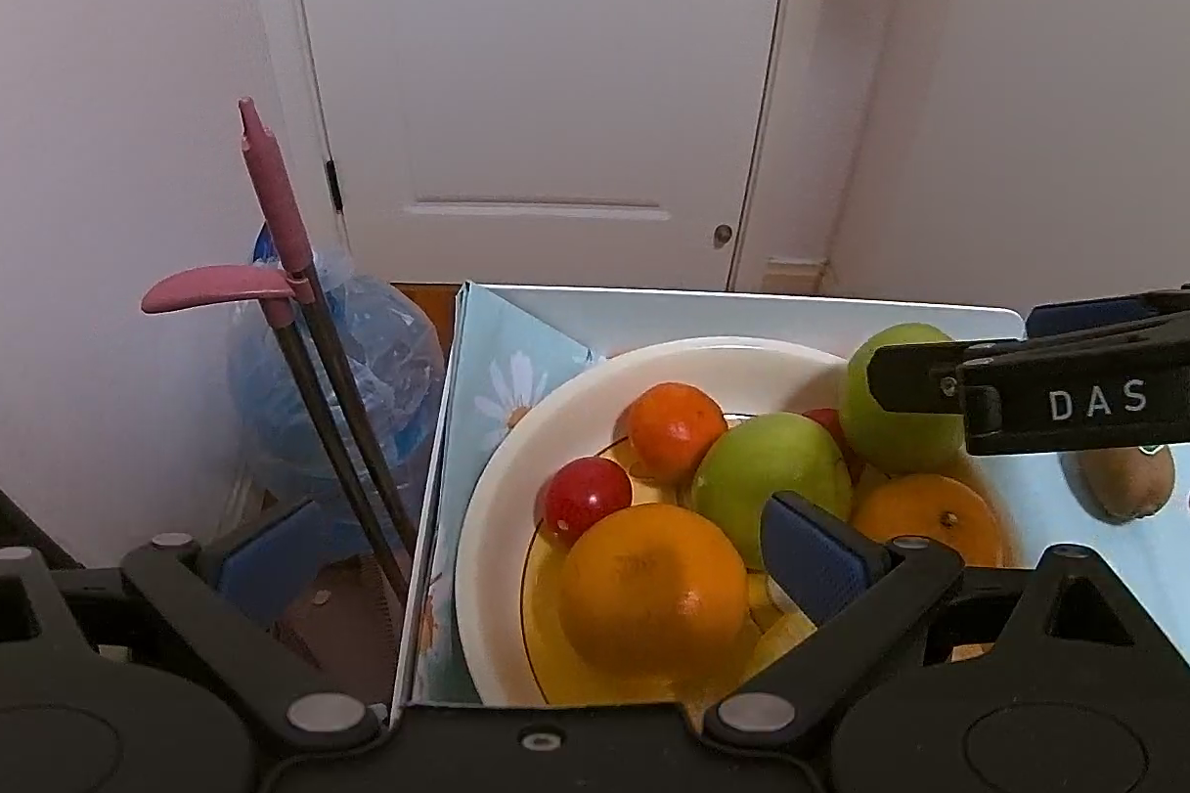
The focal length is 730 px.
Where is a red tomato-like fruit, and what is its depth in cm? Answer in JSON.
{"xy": [590, 497], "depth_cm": 24.4}
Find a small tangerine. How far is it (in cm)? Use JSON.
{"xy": [673, 429], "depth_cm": 26.0}
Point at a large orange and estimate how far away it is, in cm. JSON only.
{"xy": [653, 590], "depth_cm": 20.2}
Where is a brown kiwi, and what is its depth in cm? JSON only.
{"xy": [1123, 477], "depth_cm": 24.6}
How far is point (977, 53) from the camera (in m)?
0.766
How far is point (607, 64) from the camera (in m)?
1.131
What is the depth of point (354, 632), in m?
0.996
